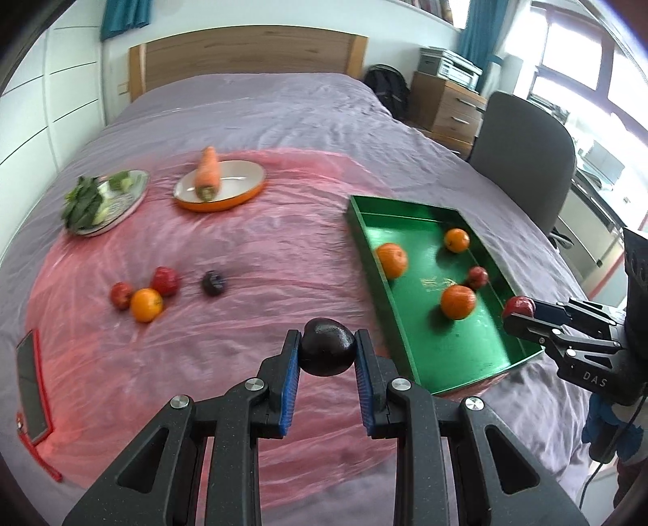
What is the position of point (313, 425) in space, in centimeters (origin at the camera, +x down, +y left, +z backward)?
(12.5, 1.0, -17.8)

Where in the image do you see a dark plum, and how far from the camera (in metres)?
(214, 283), 0.250 metres

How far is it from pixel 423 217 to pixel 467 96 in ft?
5.26

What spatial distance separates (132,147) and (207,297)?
0.65m

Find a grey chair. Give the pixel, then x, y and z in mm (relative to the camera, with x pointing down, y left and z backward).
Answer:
(523, 162), at (-342, -609, -527)

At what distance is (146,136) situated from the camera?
556mm

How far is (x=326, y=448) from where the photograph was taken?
6.54 inches

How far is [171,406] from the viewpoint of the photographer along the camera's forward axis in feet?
0.20

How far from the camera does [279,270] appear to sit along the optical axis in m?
0.28

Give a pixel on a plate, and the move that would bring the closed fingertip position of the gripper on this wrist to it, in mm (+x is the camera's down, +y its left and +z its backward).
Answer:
(134, 202), offset (-158, 333, -196)

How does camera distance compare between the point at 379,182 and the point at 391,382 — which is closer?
the point at 391,382

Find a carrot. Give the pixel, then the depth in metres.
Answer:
[207, 174], 0.347 metres

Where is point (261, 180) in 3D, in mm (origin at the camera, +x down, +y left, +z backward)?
(-160, 110, -397)

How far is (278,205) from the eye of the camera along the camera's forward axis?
0.37m

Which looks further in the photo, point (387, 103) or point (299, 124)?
point (387, 103)

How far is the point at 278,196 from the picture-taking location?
389mm

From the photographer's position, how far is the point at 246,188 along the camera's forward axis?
1.268ft

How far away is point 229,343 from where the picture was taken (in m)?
0.22

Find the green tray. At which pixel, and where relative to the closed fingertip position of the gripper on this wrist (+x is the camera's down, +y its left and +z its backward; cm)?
(446, 356), offset (5.7, -13.4, -11.1)

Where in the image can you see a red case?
(33,393)

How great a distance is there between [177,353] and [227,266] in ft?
0.38

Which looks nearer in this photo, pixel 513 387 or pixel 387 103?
pixel 513 387

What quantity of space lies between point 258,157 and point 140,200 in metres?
0.25
